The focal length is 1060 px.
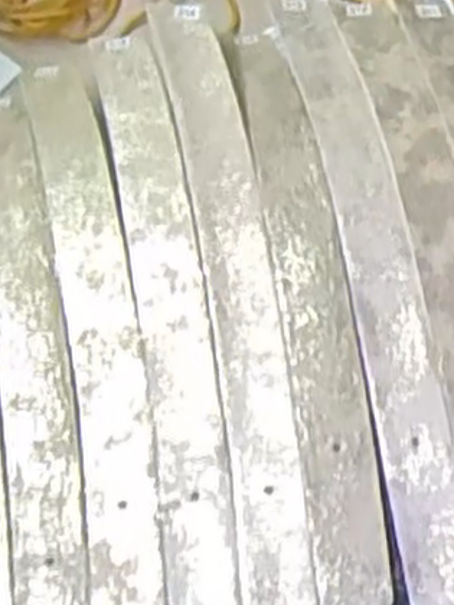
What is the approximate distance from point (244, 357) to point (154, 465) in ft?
0.12

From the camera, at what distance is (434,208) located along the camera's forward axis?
0.922ft

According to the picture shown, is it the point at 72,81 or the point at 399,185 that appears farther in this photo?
the point at 72,81

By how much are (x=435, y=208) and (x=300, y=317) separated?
48 millimetres

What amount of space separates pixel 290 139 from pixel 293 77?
25mm

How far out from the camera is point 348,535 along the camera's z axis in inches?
10.13

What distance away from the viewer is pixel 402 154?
0.941ft

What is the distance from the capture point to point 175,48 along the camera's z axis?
12.34 inches

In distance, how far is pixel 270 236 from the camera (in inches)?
11.10

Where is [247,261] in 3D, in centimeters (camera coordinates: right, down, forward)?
(0.6, -1.1, 28.1)

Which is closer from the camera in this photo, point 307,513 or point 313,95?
point 307,513

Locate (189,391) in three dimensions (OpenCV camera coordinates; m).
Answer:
(-0.009, 0.023, 0.273)

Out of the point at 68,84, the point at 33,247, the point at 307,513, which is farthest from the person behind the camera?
the point at 68,84

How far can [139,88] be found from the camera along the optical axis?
0.31 meters

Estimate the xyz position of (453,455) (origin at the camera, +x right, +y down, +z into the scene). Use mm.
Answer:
(57, 39, 261)

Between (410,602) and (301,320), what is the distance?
76mm

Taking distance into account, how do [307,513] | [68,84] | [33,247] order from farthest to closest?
[68,84] → [33,247] → [307,513]

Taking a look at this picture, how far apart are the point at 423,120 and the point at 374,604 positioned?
13.2cm

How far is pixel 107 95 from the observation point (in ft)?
1.04

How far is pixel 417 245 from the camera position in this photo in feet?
0.91

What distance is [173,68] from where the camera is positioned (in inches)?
12.19

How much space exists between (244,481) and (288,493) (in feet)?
0.04
